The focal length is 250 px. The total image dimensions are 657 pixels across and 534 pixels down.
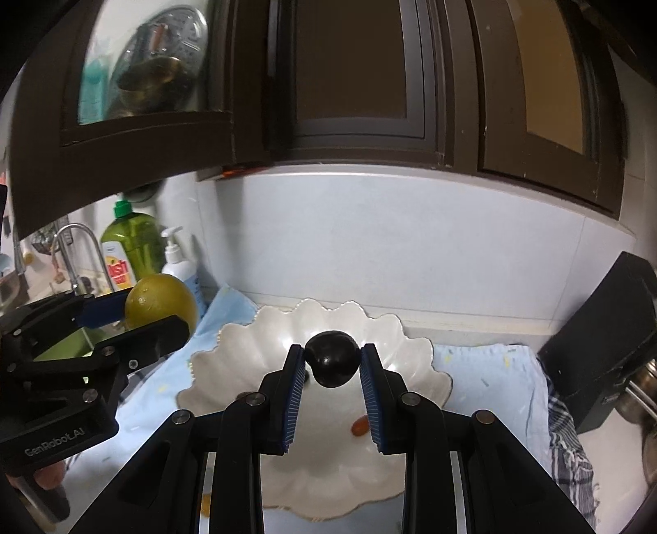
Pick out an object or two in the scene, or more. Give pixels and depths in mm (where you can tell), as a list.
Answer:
- black knife block (608,341)
- pale blue cloth (489,370): 292 mm

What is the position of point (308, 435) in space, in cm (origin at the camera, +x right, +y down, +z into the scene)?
(-2.6, 16.7, 24.0)

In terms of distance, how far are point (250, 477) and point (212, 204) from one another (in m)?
0.374

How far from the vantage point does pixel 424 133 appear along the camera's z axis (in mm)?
359

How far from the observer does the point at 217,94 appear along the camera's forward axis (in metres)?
0.228

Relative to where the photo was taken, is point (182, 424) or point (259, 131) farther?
point (259, 131)

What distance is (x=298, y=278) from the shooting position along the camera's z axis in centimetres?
37.2

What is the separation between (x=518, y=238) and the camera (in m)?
0.269

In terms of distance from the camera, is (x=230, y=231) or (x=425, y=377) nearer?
(x=425, y=377)

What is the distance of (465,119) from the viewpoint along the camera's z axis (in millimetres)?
268

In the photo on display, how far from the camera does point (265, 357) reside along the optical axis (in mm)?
330

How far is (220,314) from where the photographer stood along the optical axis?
389 millimetres

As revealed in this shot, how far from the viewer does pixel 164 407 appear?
0.253 metres

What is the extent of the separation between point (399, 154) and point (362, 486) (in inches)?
17.61

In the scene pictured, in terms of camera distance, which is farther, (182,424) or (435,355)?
(435,355)

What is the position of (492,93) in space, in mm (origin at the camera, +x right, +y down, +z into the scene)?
(232, -273, 231)

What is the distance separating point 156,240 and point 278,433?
39.1 cm

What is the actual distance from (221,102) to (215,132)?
0.044 meters
